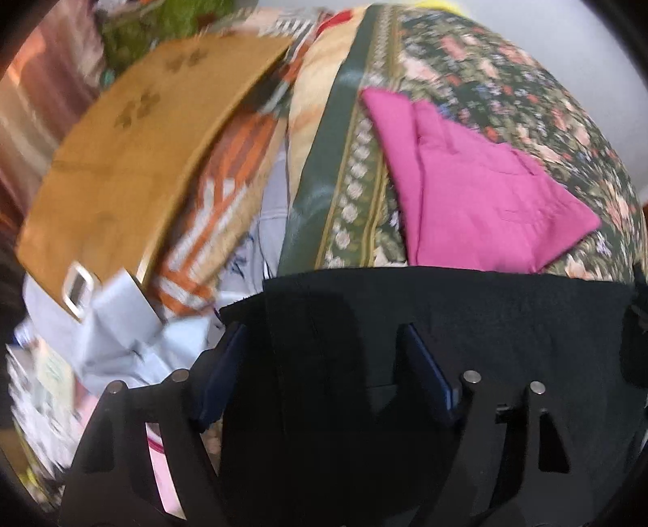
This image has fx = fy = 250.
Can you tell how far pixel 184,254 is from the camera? approx. 21.1 cm
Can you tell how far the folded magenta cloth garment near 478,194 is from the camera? approx. 17.5 cm
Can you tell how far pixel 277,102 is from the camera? approx. 35.2 cm
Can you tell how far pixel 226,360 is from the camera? approx. 8.5 cm
